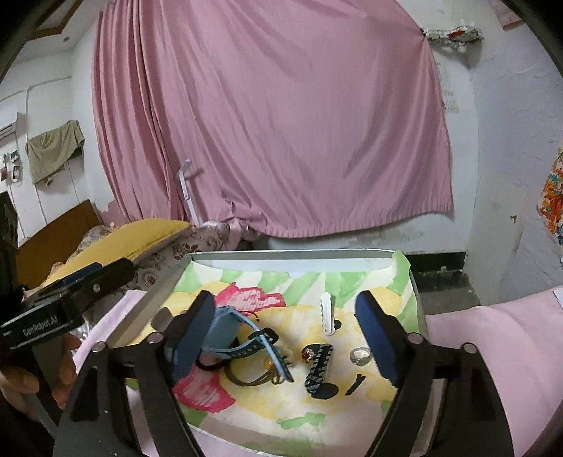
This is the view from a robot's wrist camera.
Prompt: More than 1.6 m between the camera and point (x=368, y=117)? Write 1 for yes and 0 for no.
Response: 0

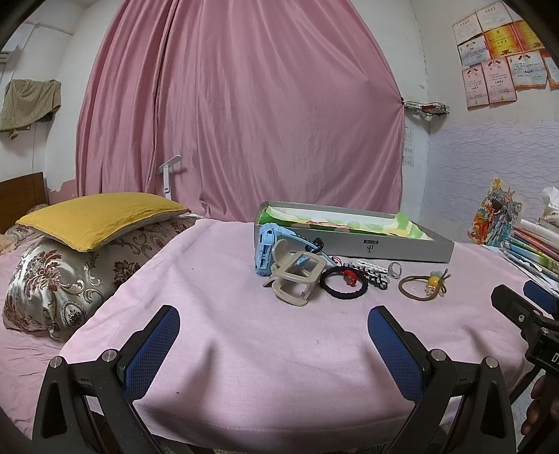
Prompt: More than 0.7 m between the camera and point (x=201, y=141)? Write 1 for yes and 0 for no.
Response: 1

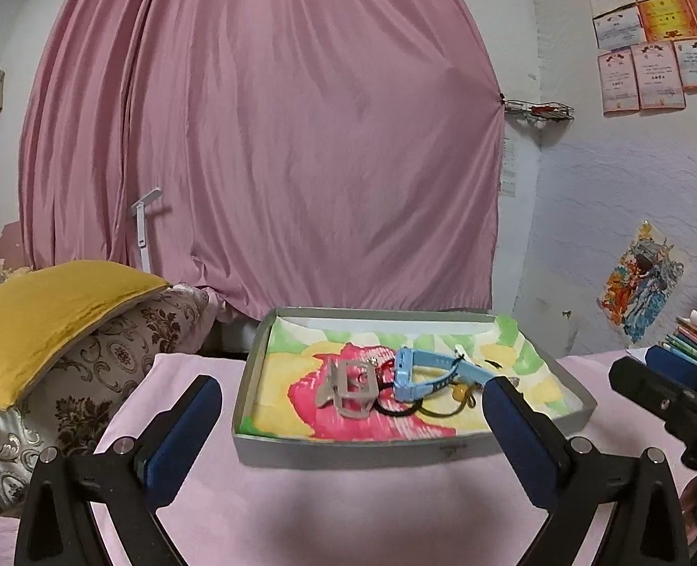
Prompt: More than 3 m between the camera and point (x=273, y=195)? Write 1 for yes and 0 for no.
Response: 0

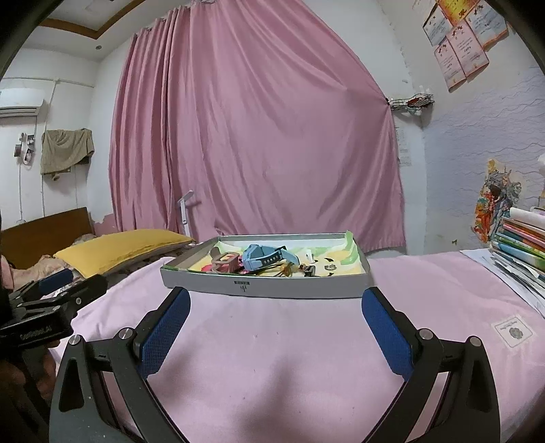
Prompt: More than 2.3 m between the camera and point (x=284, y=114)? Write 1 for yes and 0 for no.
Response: 0

